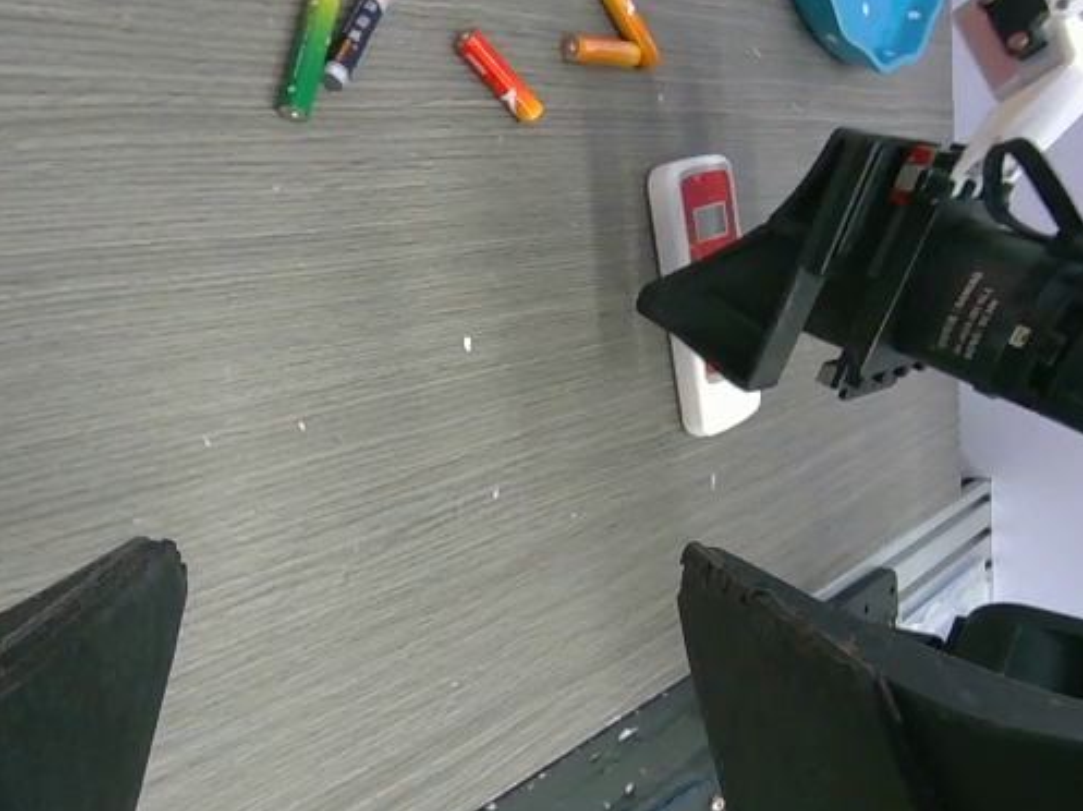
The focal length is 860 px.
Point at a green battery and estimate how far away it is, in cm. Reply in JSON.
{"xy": [323, 3], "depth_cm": 27.4}
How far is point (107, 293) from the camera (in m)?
0.245
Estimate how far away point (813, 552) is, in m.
0.529
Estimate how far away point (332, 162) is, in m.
0.290
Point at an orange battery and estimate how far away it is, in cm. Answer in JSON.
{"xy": [473, 46], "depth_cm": 31.8}
